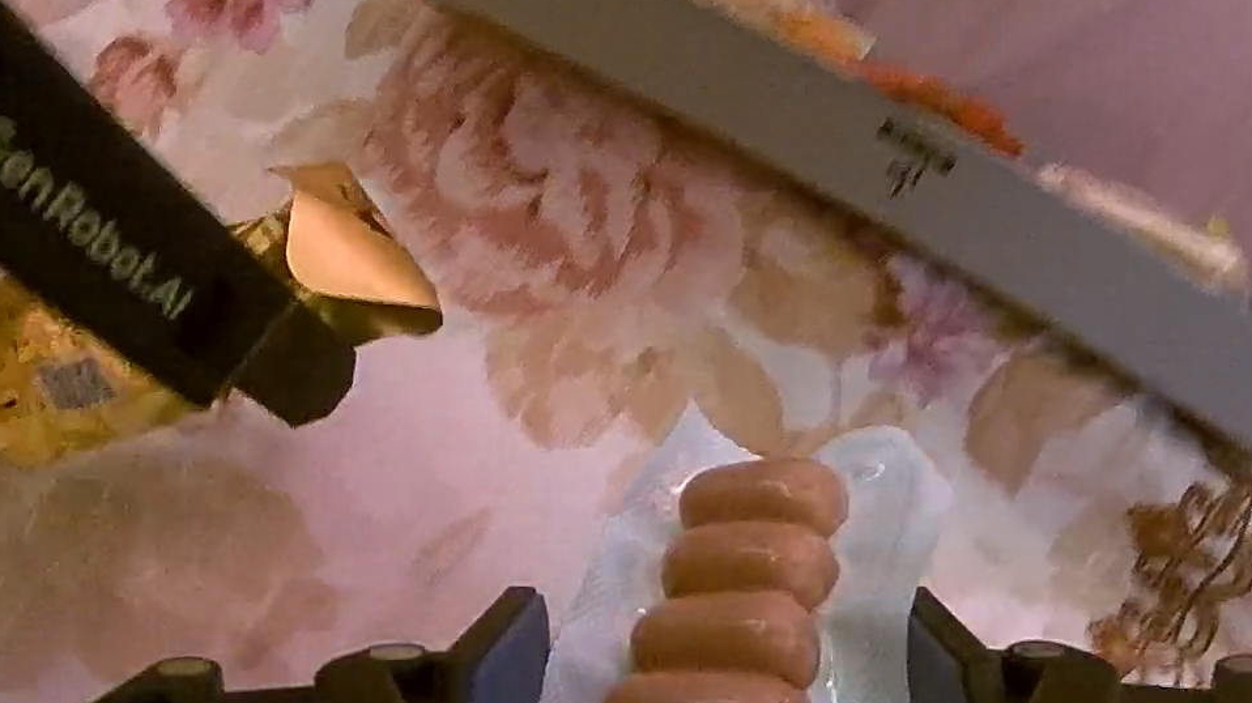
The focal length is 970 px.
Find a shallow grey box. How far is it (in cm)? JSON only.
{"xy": [1212, 356], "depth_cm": 27.2}
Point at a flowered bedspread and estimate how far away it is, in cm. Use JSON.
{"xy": [601, 302], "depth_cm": 29.7}
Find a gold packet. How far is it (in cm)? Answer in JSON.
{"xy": [42, 391], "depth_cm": 14.4}
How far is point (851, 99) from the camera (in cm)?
27.2
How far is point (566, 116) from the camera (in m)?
0.315
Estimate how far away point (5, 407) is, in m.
0.140
